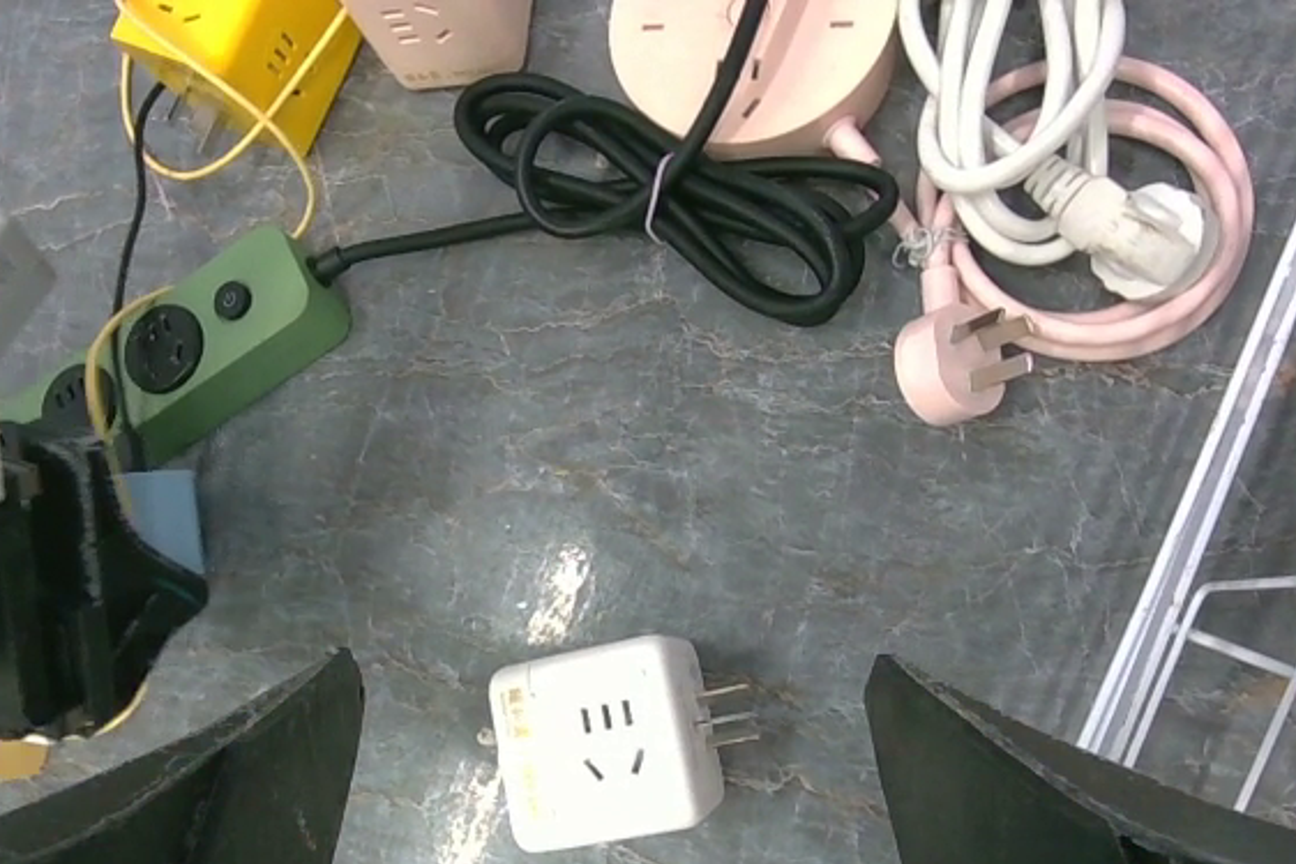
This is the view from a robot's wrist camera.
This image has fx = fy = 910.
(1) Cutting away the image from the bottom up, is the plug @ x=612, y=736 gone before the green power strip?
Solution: Yes
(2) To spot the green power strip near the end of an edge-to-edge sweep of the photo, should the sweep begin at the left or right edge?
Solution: Right
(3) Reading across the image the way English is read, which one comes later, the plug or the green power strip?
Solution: The plug
